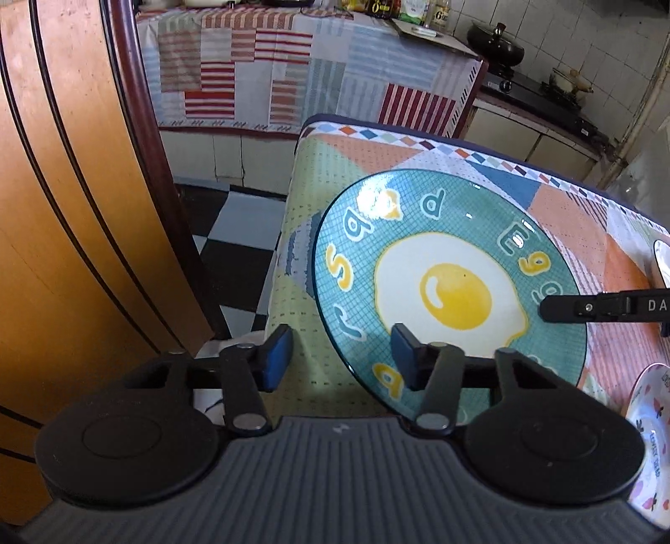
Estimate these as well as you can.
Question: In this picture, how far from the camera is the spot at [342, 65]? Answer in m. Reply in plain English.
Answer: The spot at [342, 65] has a depth from the camera of 0.860 m.

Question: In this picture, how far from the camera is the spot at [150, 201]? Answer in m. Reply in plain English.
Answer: The spot at [150, 201] has a depth from the camera of 0.249 m.

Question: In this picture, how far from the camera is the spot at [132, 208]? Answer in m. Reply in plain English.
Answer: The spot at [132, 208] has a depth from the camera of 0.230 m.

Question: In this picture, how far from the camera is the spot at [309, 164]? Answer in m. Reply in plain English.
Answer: The spot at [309, 164] has a depth from the camera of 0.269 m.

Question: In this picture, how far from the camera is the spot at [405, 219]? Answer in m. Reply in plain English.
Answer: The spot at [405, 219] has a depth from the camera of 0.225 m.

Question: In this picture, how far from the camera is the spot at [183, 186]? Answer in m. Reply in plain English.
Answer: The spot at [183, 186] has a depth from the camera of 1.247 m.

